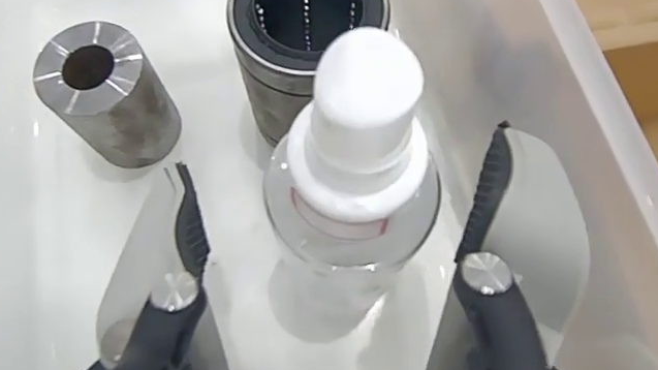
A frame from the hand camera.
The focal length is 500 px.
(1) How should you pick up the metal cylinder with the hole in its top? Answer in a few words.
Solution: Grip firmly around its outer sides.
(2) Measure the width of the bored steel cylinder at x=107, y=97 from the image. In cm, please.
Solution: 3.6
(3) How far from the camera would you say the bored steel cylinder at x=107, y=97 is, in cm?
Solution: 16.6
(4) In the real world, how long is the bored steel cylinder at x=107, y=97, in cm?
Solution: 5.9
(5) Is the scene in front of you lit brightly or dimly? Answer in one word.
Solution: Brightly
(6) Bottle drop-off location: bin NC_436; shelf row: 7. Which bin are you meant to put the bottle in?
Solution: The bottle should go in bin NC_436.
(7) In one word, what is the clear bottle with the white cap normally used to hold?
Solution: Liquid
